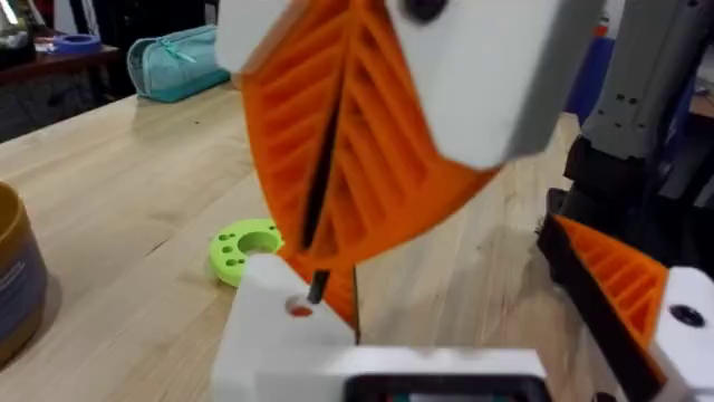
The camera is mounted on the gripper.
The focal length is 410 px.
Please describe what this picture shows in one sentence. The picture shows a light wooden tabletop with a teal zippered pouch, a bright green ring-shaped part with holes and a partly visible round container, viewed past orange and white gripper parts in the foreground, with a grey and black mechanical arm on the right.
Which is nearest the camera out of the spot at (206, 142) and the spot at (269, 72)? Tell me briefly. The spot at (269, 72), by the look of it.
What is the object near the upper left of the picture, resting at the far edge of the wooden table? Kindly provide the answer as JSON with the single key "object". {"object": "teal zippered pouch"}
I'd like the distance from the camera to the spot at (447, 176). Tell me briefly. That's 100mm.
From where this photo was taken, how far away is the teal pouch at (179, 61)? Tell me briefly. It's roughly 657mm from the lens.
